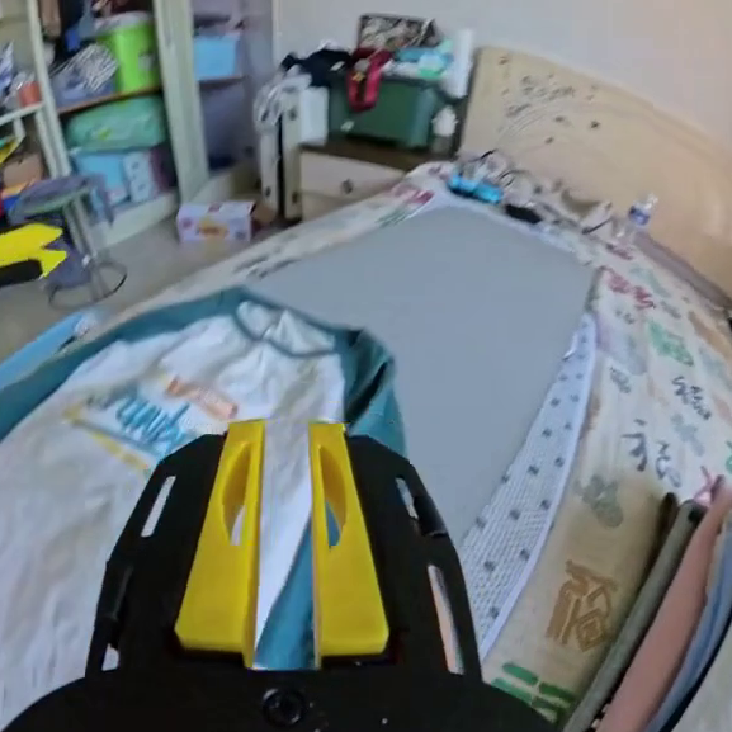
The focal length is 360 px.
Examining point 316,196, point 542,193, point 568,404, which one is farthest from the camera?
point 316,196

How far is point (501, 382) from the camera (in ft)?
1.721

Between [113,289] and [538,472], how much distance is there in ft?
6.227

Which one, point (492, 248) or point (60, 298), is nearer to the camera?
point (492, 248)

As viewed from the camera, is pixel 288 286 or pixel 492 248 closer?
pixel 288 286

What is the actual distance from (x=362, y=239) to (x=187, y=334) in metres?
0.493

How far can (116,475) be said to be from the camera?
0.308 metres

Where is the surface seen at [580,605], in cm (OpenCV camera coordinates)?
(24.2, 23.3, 29.7)

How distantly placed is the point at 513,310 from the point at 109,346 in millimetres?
716

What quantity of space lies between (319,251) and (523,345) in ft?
1.455

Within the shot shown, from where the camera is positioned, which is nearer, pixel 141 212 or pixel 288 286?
pixel 288 286

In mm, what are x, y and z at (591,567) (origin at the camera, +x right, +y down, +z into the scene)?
(268, 207, 331)

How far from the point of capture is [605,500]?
0.402 m

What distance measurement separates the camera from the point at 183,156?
1.863 metres

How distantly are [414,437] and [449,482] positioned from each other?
68mm

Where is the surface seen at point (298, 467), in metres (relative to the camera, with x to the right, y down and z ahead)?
(-0.068, 0.104, 0.357)

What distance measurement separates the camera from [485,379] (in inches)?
20.52

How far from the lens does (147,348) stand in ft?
1.517

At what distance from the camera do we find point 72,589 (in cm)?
21.1

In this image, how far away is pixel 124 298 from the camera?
4.822 feet

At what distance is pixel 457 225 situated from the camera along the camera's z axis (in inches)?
40.23

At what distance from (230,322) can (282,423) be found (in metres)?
0.215

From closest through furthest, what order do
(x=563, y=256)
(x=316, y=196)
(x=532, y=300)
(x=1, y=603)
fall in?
(x=1, y=603)
(x=532, y=300)
(x=563, y=256)
(x=316, y=196)
